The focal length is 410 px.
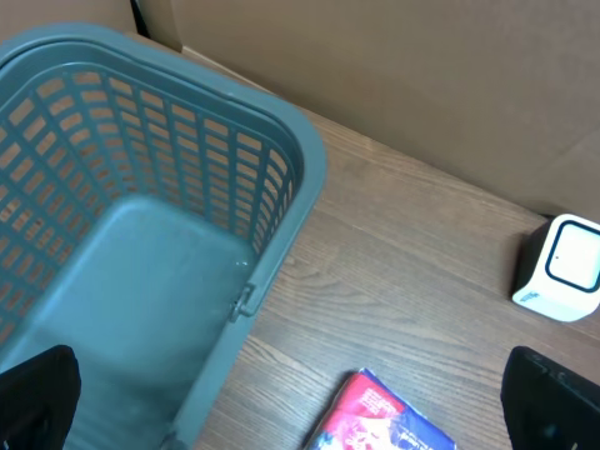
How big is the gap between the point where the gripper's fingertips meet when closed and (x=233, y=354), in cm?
17.8

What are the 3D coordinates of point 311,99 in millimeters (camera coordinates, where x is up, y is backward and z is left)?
(216, -698, -20)

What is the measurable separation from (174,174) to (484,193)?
487mm

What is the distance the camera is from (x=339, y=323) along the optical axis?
553mm

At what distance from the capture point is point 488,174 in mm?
651

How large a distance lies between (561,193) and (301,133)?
48.0 centimetres

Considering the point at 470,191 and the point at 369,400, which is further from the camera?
the point at 470,191

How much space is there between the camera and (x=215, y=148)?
396mm

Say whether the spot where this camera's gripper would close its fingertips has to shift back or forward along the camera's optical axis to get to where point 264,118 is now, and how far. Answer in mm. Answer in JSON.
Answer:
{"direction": "forward", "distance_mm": 246}

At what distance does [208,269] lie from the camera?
0.55m

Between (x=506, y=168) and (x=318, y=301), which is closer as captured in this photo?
(x=318, y=301)

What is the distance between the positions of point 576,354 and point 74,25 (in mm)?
721

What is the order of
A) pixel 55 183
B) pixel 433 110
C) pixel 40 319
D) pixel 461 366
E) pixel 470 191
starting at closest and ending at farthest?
pixel 55 183 < pixel 40 319 < pixel 461 366 < pixel 433 110 < pixel 470 191

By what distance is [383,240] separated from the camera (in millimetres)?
613

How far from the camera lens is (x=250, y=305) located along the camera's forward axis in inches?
10.55

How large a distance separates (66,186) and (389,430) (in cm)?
46.3

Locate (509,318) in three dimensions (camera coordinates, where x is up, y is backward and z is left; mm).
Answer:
(-132, -583, -296)

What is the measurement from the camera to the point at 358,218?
62.6 cm

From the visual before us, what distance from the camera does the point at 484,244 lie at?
63.0 centimetres

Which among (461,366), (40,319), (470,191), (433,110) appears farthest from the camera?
(470,191)

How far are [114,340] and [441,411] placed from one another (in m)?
0.42

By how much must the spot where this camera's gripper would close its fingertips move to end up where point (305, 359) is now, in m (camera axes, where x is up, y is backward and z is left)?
(-0.141, -0.433, -0.012)

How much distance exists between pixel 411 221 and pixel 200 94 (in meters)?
0.40

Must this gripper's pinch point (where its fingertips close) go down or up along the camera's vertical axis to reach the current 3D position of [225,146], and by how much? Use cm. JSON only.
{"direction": "up", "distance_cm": 11.3}

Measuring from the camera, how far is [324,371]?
0.52m

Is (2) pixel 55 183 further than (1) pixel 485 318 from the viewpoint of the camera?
No

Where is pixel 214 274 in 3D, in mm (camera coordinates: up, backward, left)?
(-67, -549, 117)
